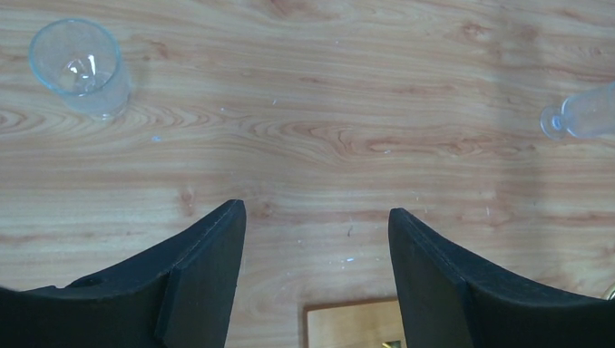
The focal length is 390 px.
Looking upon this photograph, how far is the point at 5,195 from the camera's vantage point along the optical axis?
15.54 inches

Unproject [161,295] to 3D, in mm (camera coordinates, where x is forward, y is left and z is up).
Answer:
(74, 27, -23)

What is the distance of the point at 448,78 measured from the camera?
0.571 metres

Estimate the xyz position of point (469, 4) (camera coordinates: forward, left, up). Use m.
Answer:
(0.600, -0.255, 0.268)

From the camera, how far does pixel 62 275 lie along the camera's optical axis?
401 mm

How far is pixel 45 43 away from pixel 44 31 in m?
0.017

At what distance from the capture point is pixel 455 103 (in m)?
0.569

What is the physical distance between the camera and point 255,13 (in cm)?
49.4

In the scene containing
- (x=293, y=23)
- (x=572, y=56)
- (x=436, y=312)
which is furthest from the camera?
(x=572, y=56)

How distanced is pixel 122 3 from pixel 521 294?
505mm

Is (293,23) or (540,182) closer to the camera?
(293,23)

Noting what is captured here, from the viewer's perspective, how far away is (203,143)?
45.7 centimetres

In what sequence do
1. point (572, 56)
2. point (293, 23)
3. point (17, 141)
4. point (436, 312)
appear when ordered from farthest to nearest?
point (572, 56), point (293, 23), point (17, 141), point (436, 312)

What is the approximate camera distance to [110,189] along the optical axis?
0.423 metres

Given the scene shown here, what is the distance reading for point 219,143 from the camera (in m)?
0.462

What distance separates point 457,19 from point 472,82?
100 millimetres

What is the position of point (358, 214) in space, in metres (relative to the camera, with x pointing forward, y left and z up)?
(0.503, -0.066, -0.052)

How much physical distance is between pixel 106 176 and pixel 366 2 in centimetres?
40.6

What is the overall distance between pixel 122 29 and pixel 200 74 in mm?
98

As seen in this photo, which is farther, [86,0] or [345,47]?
[345,47]

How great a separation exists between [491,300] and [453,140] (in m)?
0.533

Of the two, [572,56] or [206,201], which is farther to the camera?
[572,56]

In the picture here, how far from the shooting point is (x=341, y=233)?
49.3cm
